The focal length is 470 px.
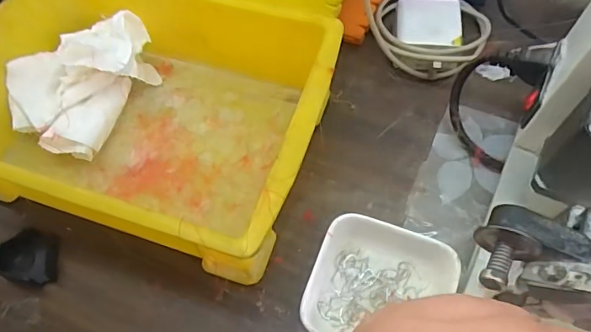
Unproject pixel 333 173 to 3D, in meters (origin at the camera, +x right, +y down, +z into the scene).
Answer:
(0.028, 0.006, 0.347)

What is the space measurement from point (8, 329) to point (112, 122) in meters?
0.165

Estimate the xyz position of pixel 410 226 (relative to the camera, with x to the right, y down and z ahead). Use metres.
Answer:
(0.079, 0.042, 0.329)

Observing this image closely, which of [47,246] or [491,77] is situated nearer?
[47,246]

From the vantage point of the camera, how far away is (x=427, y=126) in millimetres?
370

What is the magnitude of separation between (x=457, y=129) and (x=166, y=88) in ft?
0.752

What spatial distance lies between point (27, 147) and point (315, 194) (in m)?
0.229

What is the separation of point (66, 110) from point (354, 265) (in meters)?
0.244

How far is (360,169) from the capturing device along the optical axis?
0.349 m

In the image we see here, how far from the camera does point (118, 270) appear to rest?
31.0 centimetres

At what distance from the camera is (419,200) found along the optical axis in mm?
338

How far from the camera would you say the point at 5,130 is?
33.8 centimetres

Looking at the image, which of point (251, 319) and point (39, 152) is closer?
point (251, 319)

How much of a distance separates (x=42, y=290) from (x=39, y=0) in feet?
0.739

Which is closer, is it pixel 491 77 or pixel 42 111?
pixel 42 111

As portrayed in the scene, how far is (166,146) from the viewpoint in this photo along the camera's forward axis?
355 mm

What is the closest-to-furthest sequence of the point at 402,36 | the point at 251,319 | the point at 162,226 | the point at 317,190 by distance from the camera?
the point at 162,226, the point at 251,319, the point at 317,190, the point at 402,36

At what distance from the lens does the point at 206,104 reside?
1.234ft

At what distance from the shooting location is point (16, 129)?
348 mm

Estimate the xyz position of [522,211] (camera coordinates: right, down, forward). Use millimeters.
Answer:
(87, 18, 186)

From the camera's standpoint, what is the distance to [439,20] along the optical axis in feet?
1.261

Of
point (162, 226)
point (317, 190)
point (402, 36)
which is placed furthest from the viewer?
point (402, 36)

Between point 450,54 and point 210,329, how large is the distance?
268 millimetres
